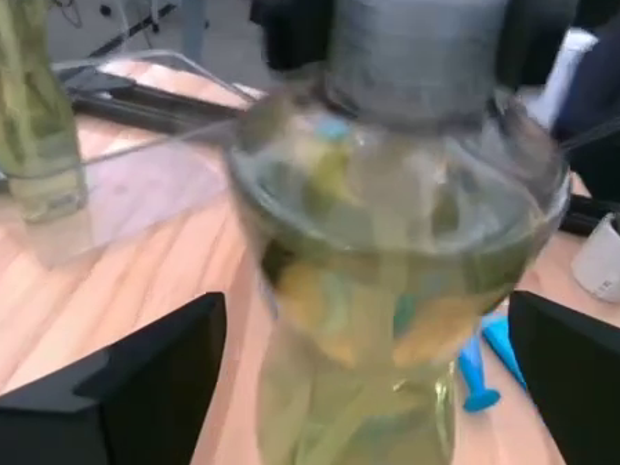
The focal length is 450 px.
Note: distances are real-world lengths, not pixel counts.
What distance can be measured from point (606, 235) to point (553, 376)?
46.8cm

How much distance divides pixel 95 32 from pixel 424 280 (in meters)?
3.219

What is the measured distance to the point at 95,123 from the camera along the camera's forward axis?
0.548m

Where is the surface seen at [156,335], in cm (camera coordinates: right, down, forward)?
(-2.7, 1.8, 8.1)

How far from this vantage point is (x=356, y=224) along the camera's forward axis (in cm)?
7.5

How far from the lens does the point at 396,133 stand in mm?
76

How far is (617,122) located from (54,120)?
56.2cm

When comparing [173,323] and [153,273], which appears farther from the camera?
[153,273]

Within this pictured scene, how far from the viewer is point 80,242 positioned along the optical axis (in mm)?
395

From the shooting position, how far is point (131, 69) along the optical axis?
2.140ft

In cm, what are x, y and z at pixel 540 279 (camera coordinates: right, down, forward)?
(26.1, 5.3, 49.1)

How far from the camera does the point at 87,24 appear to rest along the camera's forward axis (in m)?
2.804

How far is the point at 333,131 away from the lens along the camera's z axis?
3.08 inches

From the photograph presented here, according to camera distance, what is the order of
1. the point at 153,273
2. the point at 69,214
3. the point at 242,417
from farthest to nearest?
the point at 153,273 > the point at 69,214 > the point at 242,417

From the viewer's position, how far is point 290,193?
79 millimetres

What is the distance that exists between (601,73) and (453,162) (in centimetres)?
57.6

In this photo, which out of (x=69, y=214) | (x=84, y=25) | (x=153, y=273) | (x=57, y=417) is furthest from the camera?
(x=84, y=25)

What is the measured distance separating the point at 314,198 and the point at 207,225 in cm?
39.0

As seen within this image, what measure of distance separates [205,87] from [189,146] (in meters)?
0.276

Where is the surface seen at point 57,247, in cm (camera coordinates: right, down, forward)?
(-21.7, 1.3, 39.4)

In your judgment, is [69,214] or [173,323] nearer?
[173,323]

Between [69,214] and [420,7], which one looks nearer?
[420,7]

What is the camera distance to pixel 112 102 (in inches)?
22.05
